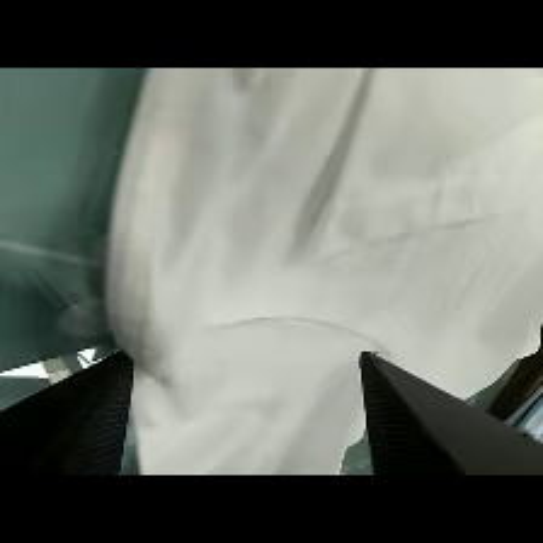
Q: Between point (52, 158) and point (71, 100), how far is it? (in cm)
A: 1.4 centimetres
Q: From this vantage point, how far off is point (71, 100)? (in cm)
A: 13.0 centimetres
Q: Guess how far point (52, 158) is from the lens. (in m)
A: 0.134 metres
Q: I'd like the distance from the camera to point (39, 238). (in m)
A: 0.142 metres
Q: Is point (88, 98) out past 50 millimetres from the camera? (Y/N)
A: Y
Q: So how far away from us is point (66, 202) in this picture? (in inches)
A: 5.6 inches
